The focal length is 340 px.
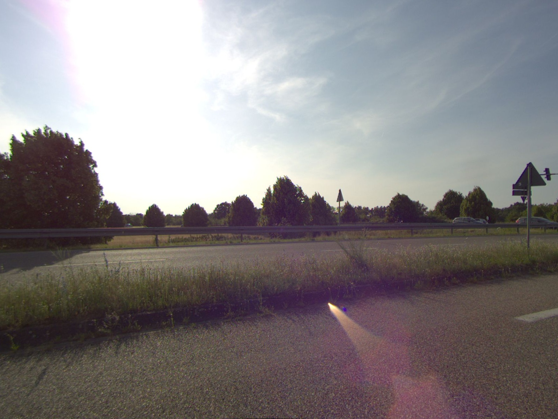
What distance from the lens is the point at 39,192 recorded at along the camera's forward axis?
14185 millimetres

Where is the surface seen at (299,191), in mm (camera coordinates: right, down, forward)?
(1763, -1485, 30091)

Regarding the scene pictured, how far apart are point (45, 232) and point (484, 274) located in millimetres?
14160

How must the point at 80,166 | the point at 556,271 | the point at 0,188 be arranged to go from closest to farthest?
the point at 556,271 < the point at 0,188 < the point at 80,166

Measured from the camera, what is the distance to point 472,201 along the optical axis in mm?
69409

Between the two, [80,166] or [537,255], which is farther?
[80,166]

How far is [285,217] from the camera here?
2747 cm

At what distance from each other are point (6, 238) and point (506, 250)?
18700 mm

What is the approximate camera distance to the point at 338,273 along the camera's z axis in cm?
664

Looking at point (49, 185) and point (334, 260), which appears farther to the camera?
point (49, 185)

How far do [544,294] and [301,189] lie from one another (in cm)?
2399

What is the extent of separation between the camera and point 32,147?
1526 cm

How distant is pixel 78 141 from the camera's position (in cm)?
1698

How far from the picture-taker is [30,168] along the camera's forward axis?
16.9 m

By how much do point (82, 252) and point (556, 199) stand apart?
74.7 meters

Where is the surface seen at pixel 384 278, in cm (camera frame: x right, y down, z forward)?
(208, 130, 678)

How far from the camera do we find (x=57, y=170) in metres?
15.8

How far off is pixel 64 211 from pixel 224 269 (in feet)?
43.7

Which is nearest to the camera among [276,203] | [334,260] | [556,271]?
[334,260]

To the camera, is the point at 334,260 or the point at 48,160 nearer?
the point at 334,260

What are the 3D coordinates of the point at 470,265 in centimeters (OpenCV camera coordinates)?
(457, 128, 831)

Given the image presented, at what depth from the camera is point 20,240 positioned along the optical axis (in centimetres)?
1447

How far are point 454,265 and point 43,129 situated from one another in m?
17.7
